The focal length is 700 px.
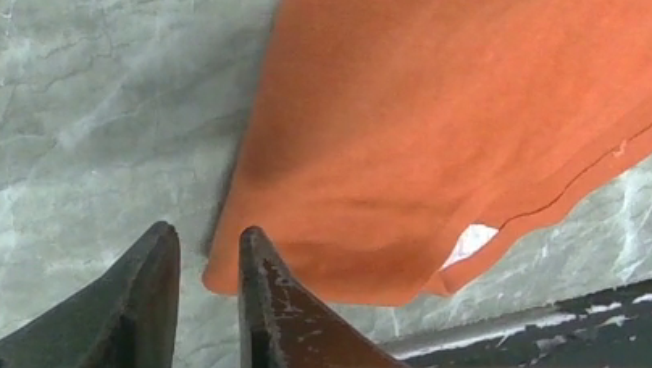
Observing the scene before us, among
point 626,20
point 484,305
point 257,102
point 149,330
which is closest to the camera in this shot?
point 149,330

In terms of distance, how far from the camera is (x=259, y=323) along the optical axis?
91mm

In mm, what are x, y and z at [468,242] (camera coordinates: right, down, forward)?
(44, 18, 230)

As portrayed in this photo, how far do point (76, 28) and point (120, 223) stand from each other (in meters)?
0.055

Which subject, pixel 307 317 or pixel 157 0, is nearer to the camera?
pixel 307 317

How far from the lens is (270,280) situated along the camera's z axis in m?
0.107

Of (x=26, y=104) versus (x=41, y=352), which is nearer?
(x=41, y=352)

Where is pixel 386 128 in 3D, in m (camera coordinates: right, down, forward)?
(0.016, -0.015, 0.192)

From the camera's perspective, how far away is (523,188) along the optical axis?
0.227 metres

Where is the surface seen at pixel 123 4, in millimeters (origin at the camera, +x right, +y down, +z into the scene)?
(-47, -42, 156)

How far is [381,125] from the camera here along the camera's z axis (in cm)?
19.0

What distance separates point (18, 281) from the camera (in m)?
0.180

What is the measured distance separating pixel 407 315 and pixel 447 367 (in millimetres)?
33

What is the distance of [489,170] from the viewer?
216 mm

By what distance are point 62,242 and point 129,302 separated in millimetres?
94

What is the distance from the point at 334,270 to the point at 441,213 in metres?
0.037

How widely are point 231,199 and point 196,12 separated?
52mm

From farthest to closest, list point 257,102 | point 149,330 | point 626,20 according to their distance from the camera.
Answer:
point 626,20 > point 257,102 > point 149,330

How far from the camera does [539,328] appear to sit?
0.876 feet

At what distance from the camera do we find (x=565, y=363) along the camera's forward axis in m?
0.283

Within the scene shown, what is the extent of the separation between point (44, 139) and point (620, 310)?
8.65 inches

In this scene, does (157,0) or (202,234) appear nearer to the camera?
(157,0)

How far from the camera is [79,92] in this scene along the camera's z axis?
0.162m
